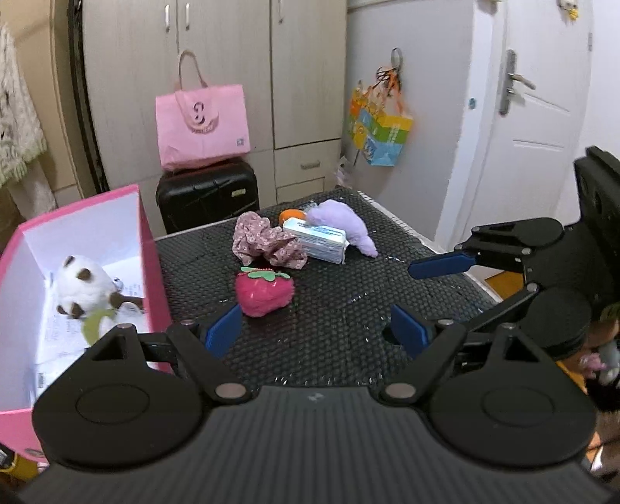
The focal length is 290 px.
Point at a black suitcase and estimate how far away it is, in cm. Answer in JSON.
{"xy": [207, 200], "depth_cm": 90.1}
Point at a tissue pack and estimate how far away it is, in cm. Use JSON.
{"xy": [316, 245], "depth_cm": 35.9}
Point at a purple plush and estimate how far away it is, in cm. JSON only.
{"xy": [347, 225], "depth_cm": 36.9}
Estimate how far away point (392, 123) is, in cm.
84.8
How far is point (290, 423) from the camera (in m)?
0.05
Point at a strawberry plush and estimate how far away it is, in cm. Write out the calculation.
Location: (264, 293)
Edges: (235, 291), (293, 296)
Size in the image = √((293 - 235)² + (296 - 291)²) = 58 px
True size ≈ 6.3 cm
Distance = focal length × true size / size in the image = 290 × 6.3 / 58 = 31.5 cm
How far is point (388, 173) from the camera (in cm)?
107.1
